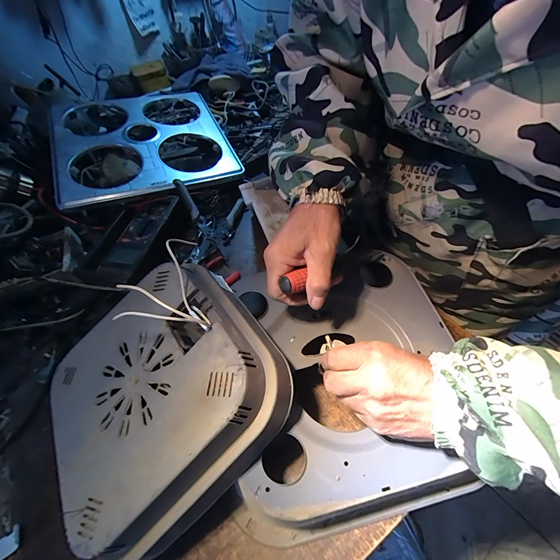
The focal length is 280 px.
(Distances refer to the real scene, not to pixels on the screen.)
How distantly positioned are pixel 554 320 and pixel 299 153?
0.531 meters

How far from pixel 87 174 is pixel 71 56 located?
0.333m

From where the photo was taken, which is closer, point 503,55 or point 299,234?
point 503,55

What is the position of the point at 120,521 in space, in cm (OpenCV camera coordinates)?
(-13.2, 20.0, 22.9)

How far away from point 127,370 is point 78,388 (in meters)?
0.072

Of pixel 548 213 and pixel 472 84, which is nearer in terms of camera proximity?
pixel 472 84

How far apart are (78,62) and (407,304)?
1018 mm

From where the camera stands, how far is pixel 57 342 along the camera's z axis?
438 millimetres

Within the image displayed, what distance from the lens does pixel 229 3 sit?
2.982ft

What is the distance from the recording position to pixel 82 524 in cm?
24.4

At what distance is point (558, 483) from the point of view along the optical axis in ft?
0.571

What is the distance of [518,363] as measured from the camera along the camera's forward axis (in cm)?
20.8

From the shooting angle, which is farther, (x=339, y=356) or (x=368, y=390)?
(x=339, y=356)

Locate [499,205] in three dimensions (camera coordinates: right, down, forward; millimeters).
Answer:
(234, -80, 296)

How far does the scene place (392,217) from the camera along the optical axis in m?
0.392

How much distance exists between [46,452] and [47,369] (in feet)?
0.392

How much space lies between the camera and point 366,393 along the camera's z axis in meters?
0.239

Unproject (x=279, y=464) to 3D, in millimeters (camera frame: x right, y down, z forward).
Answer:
(-1, 214, 321)

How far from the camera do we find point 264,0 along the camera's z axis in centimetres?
97.9

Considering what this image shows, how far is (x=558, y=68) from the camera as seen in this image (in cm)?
14.8

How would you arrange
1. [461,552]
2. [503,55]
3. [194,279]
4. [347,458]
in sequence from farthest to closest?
1. [461,552]
2. [194,279]
3. [347,458]
4. [503,55]

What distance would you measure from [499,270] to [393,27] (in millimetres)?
279

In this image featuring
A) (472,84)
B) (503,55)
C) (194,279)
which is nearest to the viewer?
(503,55)
